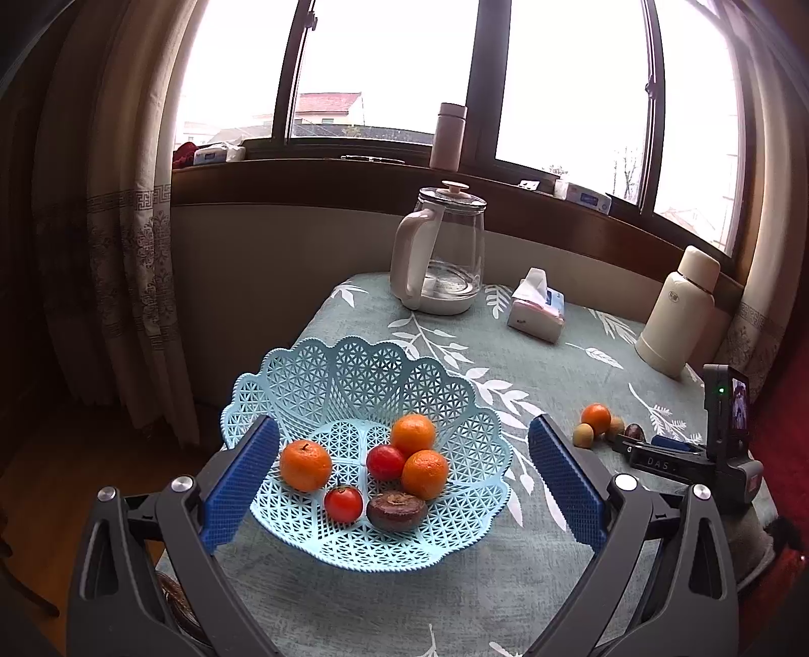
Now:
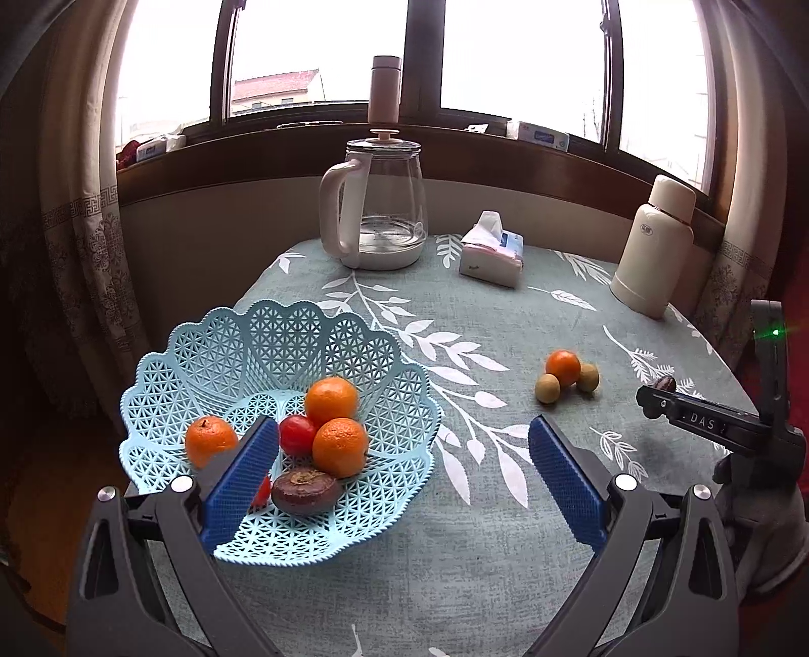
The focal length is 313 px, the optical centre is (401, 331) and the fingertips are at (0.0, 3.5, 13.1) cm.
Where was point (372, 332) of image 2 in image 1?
[450, 377]
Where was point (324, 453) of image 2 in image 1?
[416, 479]
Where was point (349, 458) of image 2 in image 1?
[437, 484]
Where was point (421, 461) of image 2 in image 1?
[497, 488]
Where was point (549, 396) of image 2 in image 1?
[584, 442]
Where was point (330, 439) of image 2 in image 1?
[422, 467]
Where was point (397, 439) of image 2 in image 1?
[470, 470]
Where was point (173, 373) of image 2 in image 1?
[264, 395]
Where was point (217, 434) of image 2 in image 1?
[319, 457]
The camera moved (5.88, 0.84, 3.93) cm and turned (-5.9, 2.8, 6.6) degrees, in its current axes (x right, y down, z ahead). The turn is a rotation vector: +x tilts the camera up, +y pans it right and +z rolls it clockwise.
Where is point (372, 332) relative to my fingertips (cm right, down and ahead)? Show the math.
Match in image 1: (450, 377)
Lens distortion: small
Corrected for the turn = (450, 377) rotated by (5.9, -2.8, -6.6) degrees = (437, 339)
Shift in x = 437 - 372 = 65 px
Pixels from centre = 437 - 401 = 36 px
Depth = (focal length * move right - pixels from centre * move ahead) / shift = (313 * 5.88 - 36 * 3.93) / 65 = (1840.44 - 141.48) / 65 = 1698.96 / 65 = 26.1 cm
Right of the camera = (x - centre x) * depth / focal length = (372 - 401) * 26.1 / 313 = -2.4 cm
Down from the camera = (y - centre y) * depth / focal length = (332 - 331) * 26.1 / 313 = 0.1 cm
Offset = (right, down, depth) - fingertips = (-2.4, 0.1, 26.1) - (0.0, 3.5, 13.1) = (-2.4, -3.4, 13.0) cm
Between the fingers? no
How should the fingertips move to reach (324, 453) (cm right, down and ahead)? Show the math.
Match in image 1: (416, 479)
Lens distortion: too large to triangulate
Depth ≈ 18.0 cm
Right of the camera ≈ -4.8 cm
Down from the camera ≈ 7.6 cm
Offset = (right, down, depth) - fingertips = (-4.8, 7.6, 18.0) - (0.0, 3.5, 13.1) = (-4.8, 4.1, 4.9) cm
Between the fingers? no
